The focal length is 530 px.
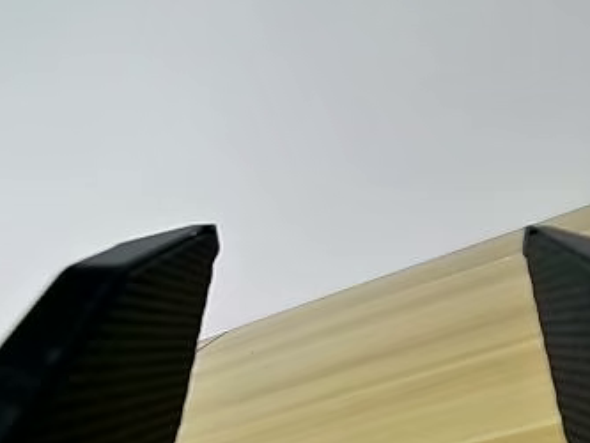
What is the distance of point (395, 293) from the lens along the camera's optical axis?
0.605 m

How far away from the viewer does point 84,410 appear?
0.065 m

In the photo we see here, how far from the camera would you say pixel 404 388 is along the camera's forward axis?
1.308 ft

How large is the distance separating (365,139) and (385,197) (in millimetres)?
75

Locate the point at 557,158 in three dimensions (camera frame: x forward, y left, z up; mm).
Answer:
(563, -292, 69)

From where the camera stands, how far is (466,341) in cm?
42.1

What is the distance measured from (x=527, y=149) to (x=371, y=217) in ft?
0.652

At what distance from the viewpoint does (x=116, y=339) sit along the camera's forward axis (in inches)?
2.78

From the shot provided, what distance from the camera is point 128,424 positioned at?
2.93 inches

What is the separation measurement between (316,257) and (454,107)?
0.835ft

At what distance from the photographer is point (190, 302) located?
0.094 metres

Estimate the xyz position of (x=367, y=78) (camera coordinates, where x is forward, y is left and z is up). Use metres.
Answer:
(0.596, -0.083, 0.163)

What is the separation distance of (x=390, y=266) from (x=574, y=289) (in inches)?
23.31

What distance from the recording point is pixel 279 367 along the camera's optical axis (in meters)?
0.570

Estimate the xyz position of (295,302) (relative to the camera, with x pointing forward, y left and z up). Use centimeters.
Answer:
(71.4, -0.2, -10.4)

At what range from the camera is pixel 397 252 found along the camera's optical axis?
2.146 feet

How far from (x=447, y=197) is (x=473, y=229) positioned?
50mm

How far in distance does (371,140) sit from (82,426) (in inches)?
22.71
